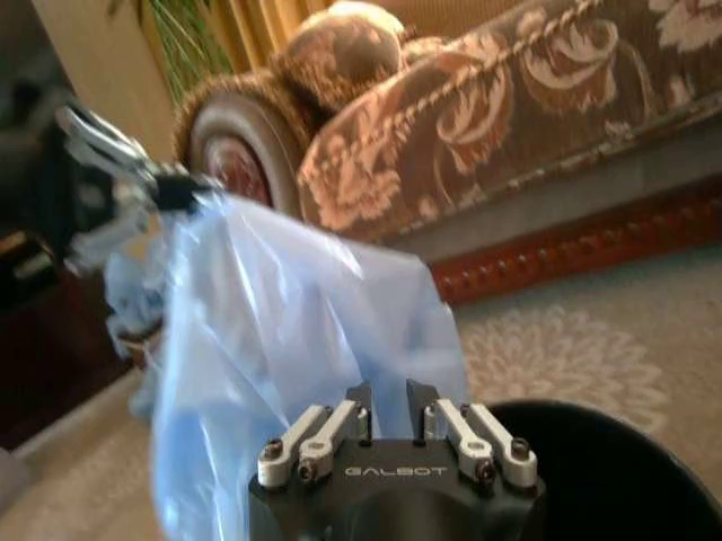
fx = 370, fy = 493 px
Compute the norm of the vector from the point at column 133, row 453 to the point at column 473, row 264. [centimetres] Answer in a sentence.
The estimated distance from the point at column 473, row 264 to the point at column 133, row 453 is 106.5 centimetres.
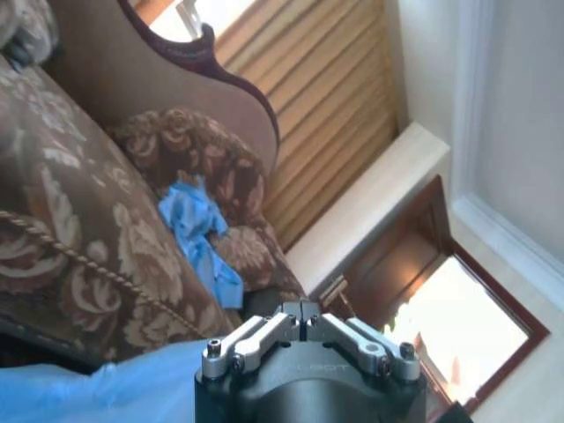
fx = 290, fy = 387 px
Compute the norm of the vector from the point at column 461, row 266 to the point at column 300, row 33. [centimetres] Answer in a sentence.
The estimated distance from the point at column 300, row 33 to the point at column 461, row 266 is 231.6 centimetres.
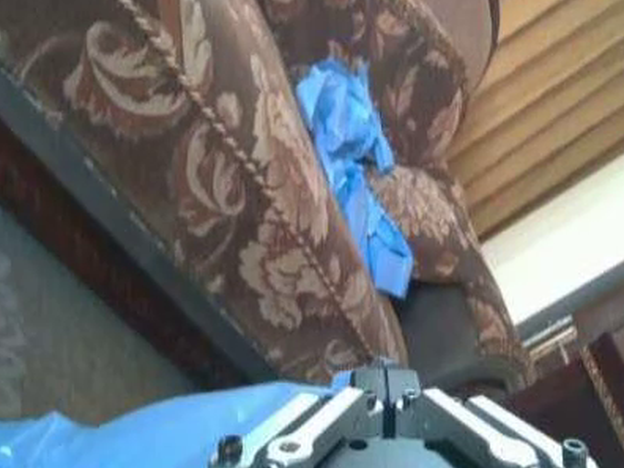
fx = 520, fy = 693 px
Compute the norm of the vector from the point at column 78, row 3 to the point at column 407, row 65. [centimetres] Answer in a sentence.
The estimated distance from the point at column 407, row 65 to the point at column 78, row 3 is 108.6 centimetres.
